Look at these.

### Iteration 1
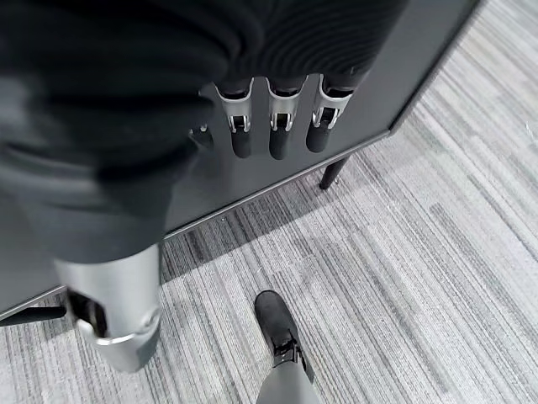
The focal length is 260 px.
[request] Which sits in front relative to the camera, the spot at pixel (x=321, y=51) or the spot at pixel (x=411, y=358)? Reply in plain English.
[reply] Between the spot at pixel (x=411, y=358) and the spot at pixel (x=321, y=51), the nearer to the camera turns out to be the spot at pixel (x=321, y=51).
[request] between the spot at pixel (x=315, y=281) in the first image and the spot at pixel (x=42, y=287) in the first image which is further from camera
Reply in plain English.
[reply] Between the spot at pixel (x=315, y=281) in the first image and the spot at pixel (x=42, y=287) in the first image, the more distant from the lens is the spot at pixel (x=315, y=281) in the first image.

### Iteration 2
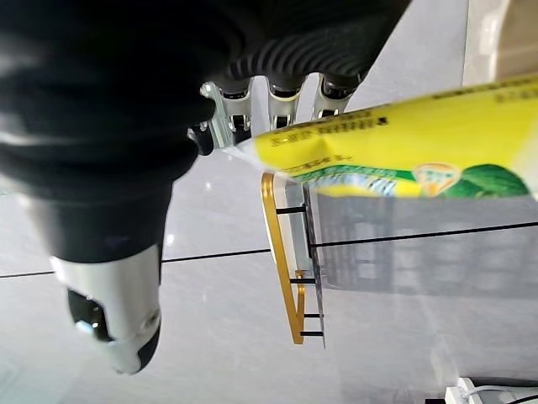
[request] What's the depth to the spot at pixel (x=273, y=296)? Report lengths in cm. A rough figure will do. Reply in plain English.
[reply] The estimated depth of the spot at pixel (x=273, y=296) from the camera is 60 cm.
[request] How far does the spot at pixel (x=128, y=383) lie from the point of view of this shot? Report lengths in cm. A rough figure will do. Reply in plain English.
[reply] The range from the camera to the spot at pixel (x=128, y=383) is 84 cm.
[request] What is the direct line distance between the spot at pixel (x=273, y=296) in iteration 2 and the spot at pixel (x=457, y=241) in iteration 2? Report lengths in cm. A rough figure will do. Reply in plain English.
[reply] The real-world distance between the spot at pixel (x=273, y=296) in iteration 2 and the spot at pixel (x=457, y=241) in iteration 2 is approximately 37 cm.

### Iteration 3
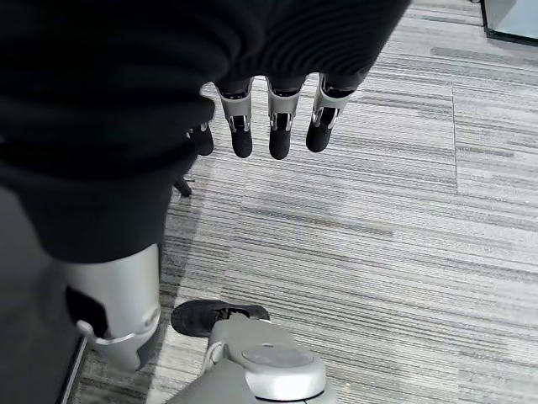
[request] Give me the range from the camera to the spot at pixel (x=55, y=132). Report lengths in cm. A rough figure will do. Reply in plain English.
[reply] From the lens, the spot at pixel (x=55, y=132) is about 5 cm away.
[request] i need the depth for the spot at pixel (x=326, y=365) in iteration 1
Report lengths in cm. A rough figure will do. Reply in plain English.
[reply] The picture puts the spot at pixel (x=326, y=365) in iteration 1 at a depth of 52 cm.
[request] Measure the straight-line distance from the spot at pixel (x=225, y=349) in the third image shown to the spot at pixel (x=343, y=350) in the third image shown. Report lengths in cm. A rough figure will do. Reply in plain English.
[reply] The spot at pixel (x=343, y=350) in the third image shown lies at a distance from the spot at pixel (x=225, y=349) in the third image shown of about 37 cm.
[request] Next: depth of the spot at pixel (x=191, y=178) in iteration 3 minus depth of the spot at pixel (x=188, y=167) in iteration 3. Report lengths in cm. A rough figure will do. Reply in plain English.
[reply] Depth-wise, the spot at pixel (x=191, y=178) in iteration 3 exceeds the spot at pixel (x=188, y=167) in iteration 3 by 54 cm.
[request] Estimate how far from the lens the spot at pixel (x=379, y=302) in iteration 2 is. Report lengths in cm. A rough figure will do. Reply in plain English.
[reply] Along the camera's viewing axis, the spot at pixel (x=379, y=302) in iteration 2 is 55 cm out.
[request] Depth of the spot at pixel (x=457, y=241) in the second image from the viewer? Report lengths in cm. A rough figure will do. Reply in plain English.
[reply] Seen from the camera, the spot at pixel (x=457, y=241) in the second image lies at a depth of 44 cm.
